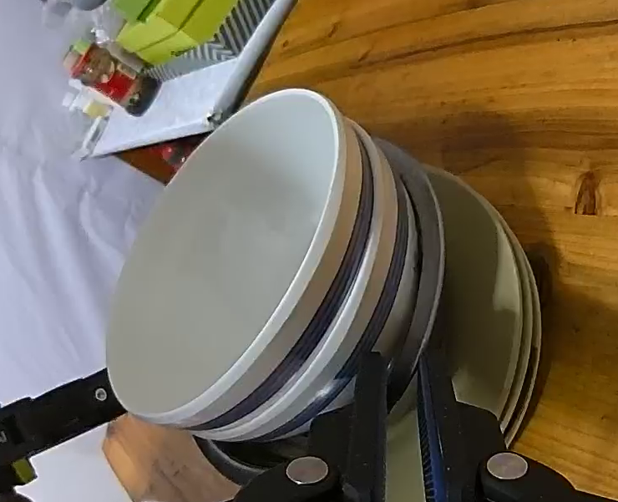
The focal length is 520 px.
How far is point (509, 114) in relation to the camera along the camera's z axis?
0.709 ft

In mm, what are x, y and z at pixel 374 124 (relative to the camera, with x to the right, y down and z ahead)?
(37, -73, 289)

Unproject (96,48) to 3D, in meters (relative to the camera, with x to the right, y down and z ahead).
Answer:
(-0.334, -0.300, 0.695)

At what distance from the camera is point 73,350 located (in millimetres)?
1150

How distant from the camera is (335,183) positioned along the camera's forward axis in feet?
0.391

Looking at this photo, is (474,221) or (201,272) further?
(201,272)

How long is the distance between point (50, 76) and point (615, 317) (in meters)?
1.185

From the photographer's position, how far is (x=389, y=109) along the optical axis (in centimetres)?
28.4

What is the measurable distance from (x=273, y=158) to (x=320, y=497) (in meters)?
0.126

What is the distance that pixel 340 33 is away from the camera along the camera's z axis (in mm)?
373

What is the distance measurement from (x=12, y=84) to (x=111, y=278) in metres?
0.514

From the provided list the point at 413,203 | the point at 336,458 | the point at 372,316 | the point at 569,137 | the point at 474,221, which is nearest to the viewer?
the point at 336,458

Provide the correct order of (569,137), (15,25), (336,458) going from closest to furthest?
1. (336,458)
2. (569,137)
3. (15,25)

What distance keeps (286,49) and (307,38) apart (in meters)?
0.029

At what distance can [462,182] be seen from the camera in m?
0.174

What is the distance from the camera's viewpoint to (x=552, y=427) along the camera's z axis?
0.148 m

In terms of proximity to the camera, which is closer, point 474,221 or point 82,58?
point 474,221

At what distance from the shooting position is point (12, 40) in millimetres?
947

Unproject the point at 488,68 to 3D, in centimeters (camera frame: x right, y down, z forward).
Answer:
(8.9, -9.3, 23.7)

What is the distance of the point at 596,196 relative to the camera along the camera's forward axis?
167 millimetres

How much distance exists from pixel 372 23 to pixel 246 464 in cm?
30.6

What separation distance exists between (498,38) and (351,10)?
174mm

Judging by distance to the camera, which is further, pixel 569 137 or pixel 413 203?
pixel 569 137
